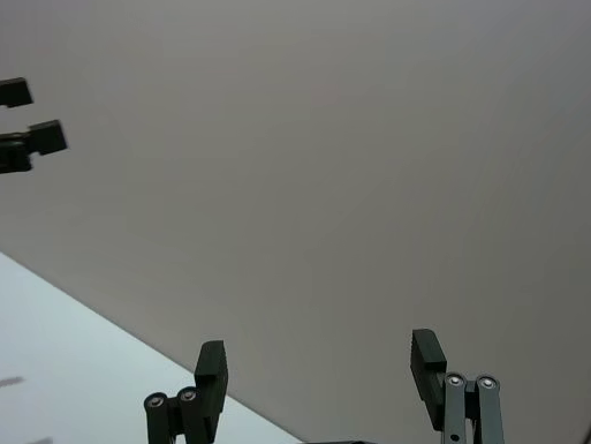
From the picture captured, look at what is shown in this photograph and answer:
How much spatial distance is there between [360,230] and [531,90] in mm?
189

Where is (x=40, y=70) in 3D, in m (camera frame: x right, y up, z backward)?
(-0.345, 0.205, -0.616)

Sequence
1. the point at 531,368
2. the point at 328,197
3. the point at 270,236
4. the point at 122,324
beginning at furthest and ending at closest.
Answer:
1. the point at 122,324
2. the point at 270,236
3. the point at 328,197
4. the point at 531,368

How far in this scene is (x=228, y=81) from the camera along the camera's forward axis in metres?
0.48

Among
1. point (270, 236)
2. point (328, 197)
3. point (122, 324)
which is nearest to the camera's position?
point (328, 197)

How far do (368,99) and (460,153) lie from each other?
3.82 inches

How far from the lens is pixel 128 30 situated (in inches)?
21.09

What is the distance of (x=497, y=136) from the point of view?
36.9cm

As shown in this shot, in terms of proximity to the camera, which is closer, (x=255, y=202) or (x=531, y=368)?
(x=531, y=368)

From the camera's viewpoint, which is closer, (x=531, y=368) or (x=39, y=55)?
(x=531, y=368)

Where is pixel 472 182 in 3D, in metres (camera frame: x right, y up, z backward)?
(0.152, 0.034, -0.384)

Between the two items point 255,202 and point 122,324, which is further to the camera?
point 122,324

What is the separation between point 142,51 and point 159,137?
10.3 centimetres

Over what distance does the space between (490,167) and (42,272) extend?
62.7 centimetres

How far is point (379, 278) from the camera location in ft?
1.43

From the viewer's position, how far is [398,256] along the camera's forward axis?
16.70 inches

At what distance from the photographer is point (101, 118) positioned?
57.5cm

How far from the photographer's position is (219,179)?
0.51 m

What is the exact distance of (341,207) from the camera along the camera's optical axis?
0.44 metres

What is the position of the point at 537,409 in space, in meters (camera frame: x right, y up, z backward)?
(0.208, -0.161, -0.384)

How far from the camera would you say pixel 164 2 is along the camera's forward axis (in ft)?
1.66

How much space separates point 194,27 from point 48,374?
407 millimetres

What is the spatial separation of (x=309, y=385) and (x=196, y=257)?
0.19 metres
